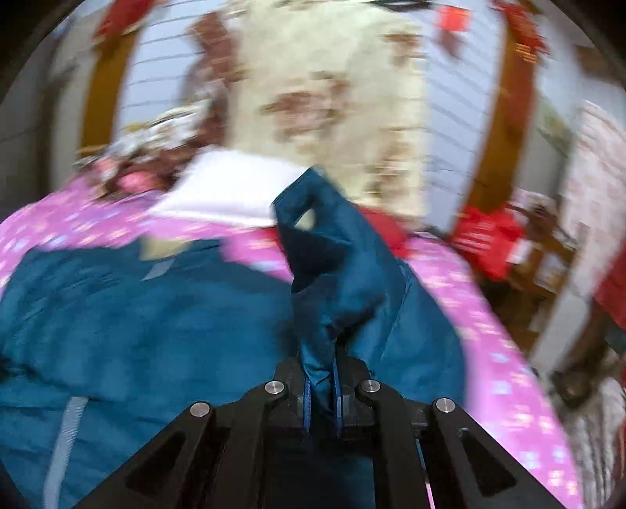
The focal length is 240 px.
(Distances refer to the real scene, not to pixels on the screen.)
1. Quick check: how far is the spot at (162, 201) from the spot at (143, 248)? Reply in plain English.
About 34.1 cm.
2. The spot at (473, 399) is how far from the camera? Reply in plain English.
It's 27.4 cm away.
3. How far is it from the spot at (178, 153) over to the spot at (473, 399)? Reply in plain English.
About 100.4 cm.
